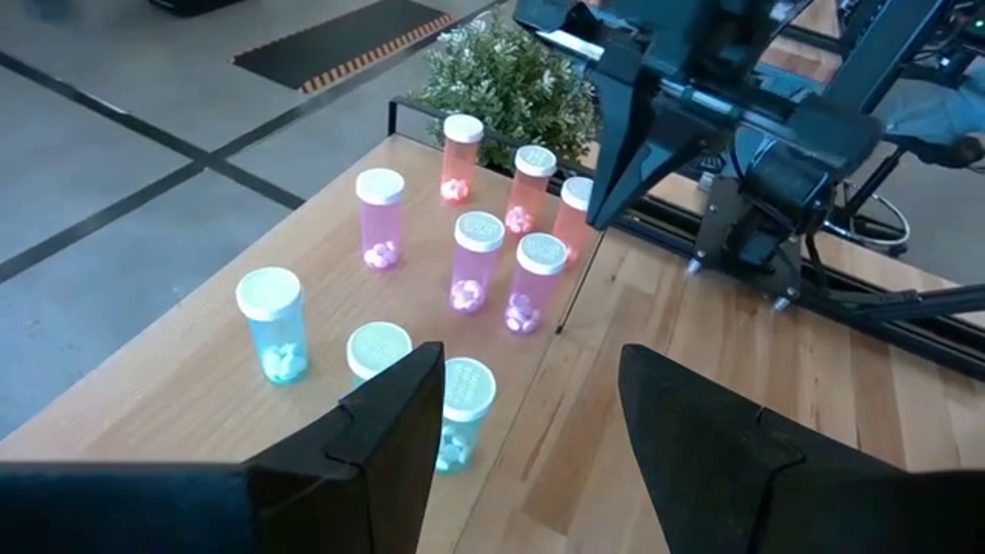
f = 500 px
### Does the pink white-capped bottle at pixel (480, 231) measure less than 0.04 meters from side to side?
Yes.

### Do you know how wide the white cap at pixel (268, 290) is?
roughly 0.027 meters

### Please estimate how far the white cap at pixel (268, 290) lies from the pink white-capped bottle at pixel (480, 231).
They're about 0.111 meters apart.

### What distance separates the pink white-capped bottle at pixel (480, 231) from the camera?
About 0.273 meters from the camera.

